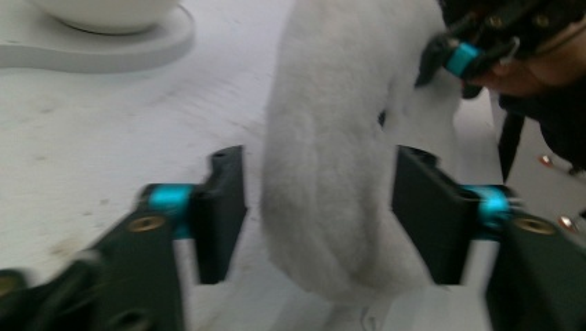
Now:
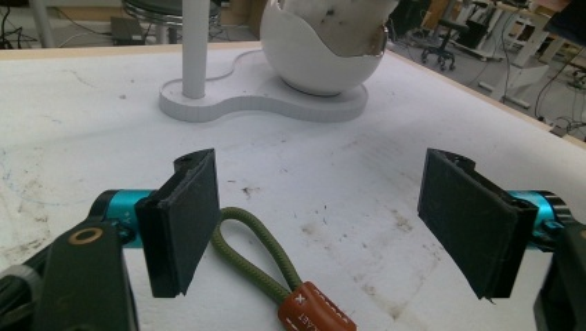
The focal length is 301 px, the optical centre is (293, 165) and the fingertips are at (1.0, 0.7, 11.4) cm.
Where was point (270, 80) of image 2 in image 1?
[33, 19]
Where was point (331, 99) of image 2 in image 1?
[138, 38]
